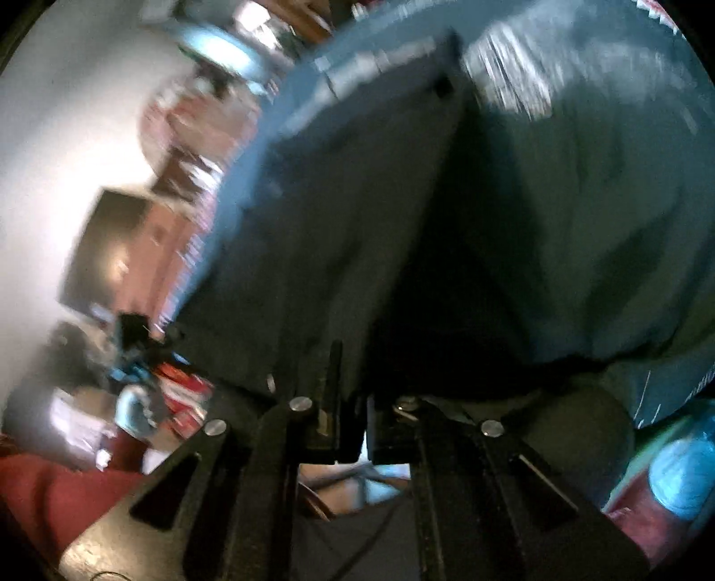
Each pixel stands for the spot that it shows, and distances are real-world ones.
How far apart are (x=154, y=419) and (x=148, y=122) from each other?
7.098 ft

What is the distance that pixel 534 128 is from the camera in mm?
159

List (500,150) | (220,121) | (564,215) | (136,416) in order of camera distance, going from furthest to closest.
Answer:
(220,121), (136,416), (500,150), (564,215)

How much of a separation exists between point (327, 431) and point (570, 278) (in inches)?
6.15

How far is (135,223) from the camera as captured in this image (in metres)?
1.252

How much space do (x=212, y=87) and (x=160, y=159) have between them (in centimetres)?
79.2

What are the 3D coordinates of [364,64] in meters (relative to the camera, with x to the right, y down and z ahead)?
(0.024, -0.425, 0.403)

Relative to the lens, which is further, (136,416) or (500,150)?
(136,416)

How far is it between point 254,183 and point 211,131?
146.9 centimetres

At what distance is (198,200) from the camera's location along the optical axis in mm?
1677

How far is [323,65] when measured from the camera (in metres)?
0.665

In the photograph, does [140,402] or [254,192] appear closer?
[140,402]

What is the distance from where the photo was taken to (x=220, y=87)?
68.05 inches

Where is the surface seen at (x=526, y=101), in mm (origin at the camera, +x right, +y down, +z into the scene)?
(155, -163, 166)

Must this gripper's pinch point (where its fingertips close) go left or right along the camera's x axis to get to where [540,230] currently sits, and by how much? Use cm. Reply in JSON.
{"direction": "right", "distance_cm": 12.2}

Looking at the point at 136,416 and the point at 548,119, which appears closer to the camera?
the point at 548,119

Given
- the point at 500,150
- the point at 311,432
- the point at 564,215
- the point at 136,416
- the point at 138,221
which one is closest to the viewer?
the point at 311,432

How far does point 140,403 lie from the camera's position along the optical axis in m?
0.340

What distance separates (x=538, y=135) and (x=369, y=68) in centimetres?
37.6

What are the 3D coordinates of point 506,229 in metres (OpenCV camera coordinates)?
(0.107, -0.038, 0.166)

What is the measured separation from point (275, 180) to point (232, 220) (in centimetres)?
17.0

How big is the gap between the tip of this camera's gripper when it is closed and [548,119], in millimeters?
231

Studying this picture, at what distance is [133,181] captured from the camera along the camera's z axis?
139.7 cm

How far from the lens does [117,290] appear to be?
1049 mm

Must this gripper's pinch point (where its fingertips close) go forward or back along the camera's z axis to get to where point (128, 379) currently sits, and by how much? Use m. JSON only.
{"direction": "forward", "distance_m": 0.198}

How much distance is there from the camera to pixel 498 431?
6.6 centimetres

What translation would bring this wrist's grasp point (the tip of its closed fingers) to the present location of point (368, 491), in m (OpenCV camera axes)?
(0.036, 0.464, 0.394)
